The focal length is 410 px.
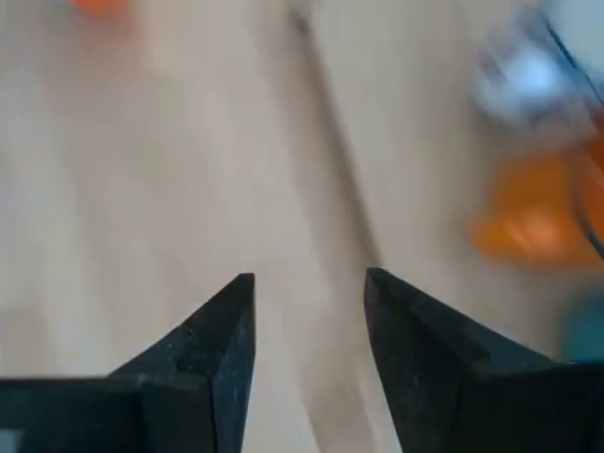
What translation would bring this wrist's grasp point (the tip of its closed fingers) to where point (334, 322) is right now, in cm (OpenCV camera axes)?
(2.5, 6.3, 24.1)

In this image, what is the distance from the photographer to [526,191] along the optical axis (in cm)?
27.6

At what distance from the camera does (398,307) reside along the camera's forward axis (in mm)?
87

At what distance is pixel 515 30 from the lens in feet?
1.114

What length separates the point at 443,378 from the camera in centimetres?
6.9

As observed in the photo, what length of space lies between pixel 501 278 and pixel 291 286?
16.3 centimetres

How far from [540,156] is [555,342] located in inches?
5.78

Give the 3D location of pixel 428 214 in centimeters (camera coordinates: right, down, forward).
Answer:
(9.6, -0.9, 32.2)

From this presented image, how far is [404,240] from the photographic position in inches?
12.55

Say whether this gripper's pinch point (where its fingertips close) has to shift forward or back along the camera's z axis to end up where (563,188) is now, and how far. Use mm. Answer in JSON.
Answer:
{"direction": "forward", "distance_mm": 133}

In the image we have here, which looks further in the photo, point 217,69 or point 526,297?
point 217,69

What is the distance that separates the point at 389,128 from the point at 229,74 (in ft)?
0.480

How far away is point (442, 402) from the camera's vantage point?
0.226ft

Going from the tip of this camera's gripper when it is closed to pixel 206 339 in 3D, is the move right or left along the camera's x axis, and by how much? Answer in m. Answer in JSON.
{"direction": "left", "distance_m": 0.017}

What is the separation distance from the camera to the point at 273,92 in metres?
0.359

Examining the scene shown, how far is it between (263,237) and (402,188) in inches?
4.68

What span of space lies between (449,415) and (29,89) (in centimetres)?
39.8

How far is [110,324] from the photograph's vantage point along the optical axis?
326mm

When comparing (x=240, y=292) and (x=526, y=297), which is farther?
(x=526, y=297)

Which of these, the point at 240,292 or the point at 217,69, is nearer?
the point at 240,292

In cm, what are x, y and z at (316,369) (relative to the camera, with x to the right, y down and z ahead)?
(1.1, 12.0, 34.5)

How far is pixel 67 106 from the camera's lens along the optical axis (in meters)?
0.335

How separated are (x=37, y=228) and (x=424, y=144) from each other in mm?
324

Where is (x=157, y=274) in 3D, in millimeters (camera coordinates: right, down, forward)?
(-121, 41, 334)

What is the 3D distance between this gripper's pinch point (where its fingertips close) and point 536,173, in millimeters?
224
